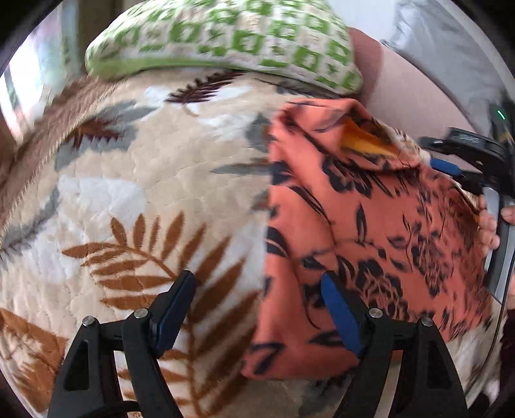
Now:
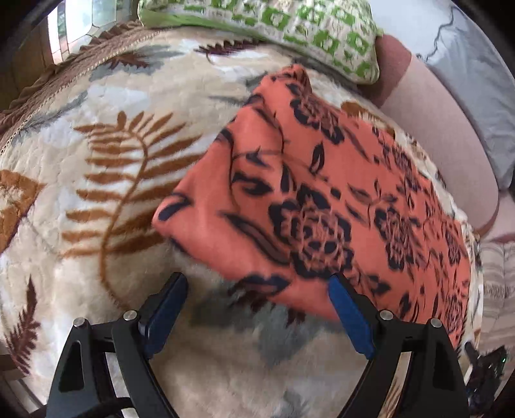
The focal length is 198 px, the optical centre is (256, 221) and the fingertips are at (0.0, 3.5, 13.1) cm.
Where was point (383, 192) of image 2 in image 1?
[410, 224]
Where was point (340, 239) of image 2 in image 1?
[396, 297]
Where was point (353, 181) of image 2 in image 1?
[389, 230]
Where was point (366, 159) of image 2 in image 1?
[391, 196]
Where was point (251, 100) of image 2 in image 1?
[279, 175]
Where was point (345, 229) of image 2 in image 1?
[397, 285]
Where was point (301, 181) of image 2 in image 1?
[357, 259]
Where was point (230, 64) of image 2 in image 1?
[215, 112]
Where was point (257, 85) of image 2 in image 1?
[267, 142]
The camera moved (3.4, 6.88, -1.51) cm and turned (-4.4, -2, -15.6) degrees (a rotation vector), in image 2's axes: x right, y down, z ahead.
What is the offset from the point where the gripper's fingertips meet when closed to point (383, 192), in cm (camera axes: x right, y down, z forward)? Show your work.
In image 1: (410, 224)
Lens distortion: too large to triangulate
Depth ≈ 17.9 cm
Right of the camera ≈ 13.6 cm
Down from the camera ≈ -3.1 cm
Offset = (right, down, depth) - fingertips = (13.6, -3.1, 17.9) - (0.0, 3.5, 13.1) = (13.6, -6.6, 4.8) cm
Would closing now pinch that exact spot? no
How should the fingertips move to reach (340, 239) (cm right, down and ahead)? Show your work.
In image 1: (396, 297)
Lens distortion: too large to triangulate
Depth ≈ 14.0 cm
Right of the camera ≈ 6.3 cm
Down from the camera ≈ 1.4 cm
Offset = (right, down, depth) - fingertips = (6.3, 1.4, 14.0) - (0.0, 3.5, 13.1) = (6.3, -2.1, 0.9) cm
Would closing now pinch that exact spot? no
